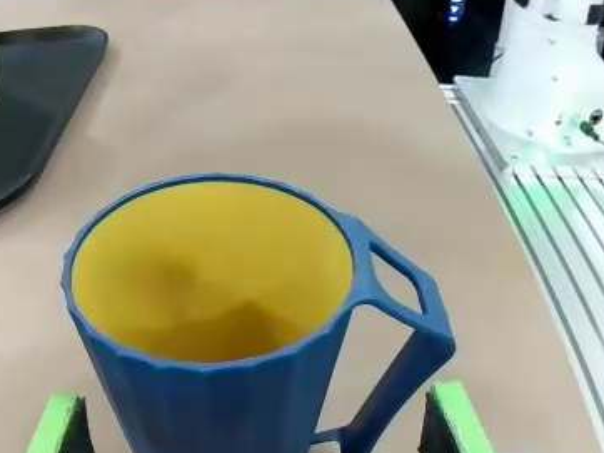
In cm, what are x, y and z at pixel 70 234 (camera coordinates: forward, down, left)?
(34.1, 0.5, 13.7)

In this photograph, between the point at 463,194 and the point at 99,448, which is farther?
the point at 463,194

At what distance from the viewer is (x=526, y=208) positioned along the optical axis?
634 millimetres

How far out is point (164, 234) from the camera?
186 millimetres

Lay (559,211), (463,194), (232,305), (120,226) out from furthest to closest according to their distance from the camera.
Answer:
(559,211)
(463,194)
(232,305)
(120,226)

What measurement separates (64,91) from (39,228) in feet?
0.63

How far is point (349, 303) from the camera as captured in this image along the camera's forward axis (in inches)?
5.71

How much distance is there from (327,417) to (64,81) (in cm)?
39.8

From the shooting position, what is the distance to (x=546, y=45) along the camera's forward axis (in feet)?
2.15

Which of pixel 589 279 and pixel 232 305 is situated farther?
pixel 589 279

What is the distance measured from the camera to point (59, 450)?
0.11 meters

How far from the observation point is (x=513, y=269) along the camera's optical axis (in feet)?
1.10

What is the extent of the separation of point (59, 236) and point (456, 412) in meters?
0.28

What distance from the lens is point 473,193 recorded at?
396 mm

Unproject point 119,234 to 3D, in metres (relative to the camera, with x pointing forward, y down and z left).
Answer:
(0.173, 0.002, 0.054)

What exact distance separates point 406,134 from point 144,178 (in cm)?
19.8

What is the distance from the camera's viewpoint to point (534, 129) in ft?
2.31
